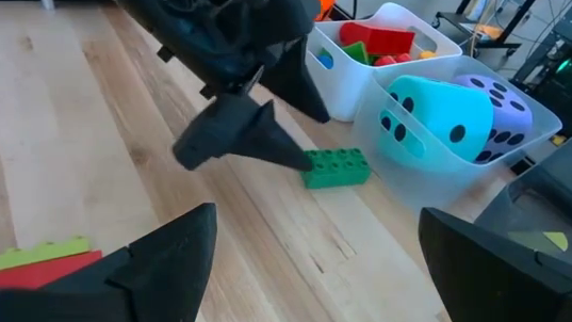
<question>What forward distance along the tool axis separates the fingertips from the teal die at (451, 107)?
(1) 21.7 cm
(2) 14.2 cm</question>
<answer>(1) 21.7 cm</answer>
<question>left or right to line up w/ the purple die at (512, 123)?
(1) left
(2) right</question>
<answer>(2) right</answer>
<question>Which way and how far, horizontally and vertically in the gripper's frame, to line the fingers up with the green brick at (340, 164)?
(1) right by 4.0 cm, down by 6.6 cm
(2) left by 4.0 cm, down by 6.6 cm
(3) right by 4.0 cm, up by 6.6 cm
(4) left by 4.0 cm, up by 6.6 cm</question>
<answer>(1) right by 4.0 cm, down by 6.6 cm</answer>
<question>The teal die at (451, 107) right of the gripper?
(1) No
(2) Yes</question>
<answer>(2) Yes</answer>
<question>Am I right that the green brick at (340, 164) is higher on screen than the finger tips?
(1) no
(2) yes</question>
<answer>(2) yes</answer>
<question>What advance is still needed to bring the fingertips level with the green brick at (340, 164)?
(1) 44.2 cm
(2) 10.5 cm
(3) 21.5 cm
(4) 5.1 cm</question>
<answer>(3) 21.5 cm</answer>
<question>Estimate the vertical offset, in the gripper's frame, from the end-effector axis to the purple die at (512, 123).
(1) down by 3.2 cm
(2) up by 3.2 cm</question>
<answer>(1) down by 3.2 cm</answer>
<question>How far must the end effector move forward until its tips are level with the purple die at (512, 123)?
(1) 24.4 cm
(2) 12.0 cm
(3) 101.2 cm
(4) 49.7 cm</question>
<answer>(1) 24.4 cm</answer>
